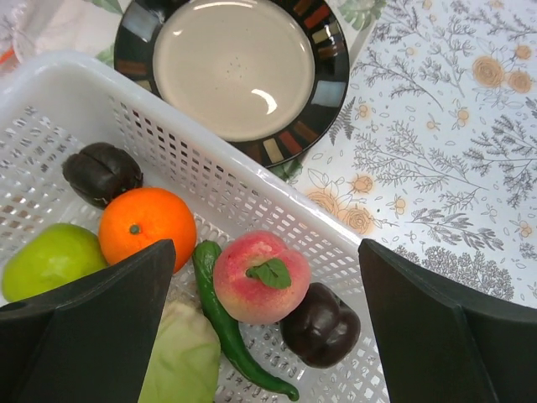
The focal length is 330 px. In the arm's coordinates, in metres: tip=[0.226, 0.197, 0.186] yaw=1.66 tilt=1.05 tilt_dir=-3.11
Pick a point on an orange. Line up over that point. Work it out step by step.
Orange: pixel (144, 216)
Where the gripper would land: (255, 254)
Offset right in the picture: about -0.082 m
Offset up in the picture: about 0.027 m
Picture right, in the arm's axes = (cos(yaw), sin(yaw)) = (cos(1.66), sin(1.66)) = (-0.089, 0.996)
Picture up, in the arm's axes = (-sin(yaw), cos(yaw)) = (-0.996, -0.089)
Move = offset right * picture right + offset up * picture up = -0.082 * (-0.089, 0.996) + 0.027 * (-0.996, -0.089) = (-0.020, -0.084) m
New position = tip + move = (0.226, 0.197) + (-0.020, -0.084) = (0.206, 0.113) m
Length of the move = sqrt((-0.020)^2 + (-0.084)^2) = 0.086 m
Lined up before the move (within 0.02 m)? 0.086 >= 0.02, so no
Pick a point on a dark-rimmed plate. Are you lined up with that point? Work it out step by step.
Dark-rimmed plate: pixel (144, 18)
Where the gripper would land: (255, 254)
Offset right in the picture: about -0.106 m
Offset up in the picture: about 0.224 m
Picture right, in the arm's axes = (cos(yaw), sin(yaw)) = (cos(1.66), sin(1.66)) = (-0.089, 0.996)
Picture up, in the arm's axes = (-sin(yaw), cos(yaw)) = (-0.996, -0.089)
Move = offset right * picture right + offset up * picture up = -0.106 * (-0.089, 0.996) + 0.224 * (-0.996, -0.089) = (-0.214, -0.126) m
New position = tip + move = (0.226, 0.197) + (-0.214, -0.126) = (0.012, 0.071) m
Length of the move = sqrt((-0.214)^2 + (-0.126)^2) = 0.248 m
Lined up (within 0.02 m)? 0.248 >= 0.02, so no
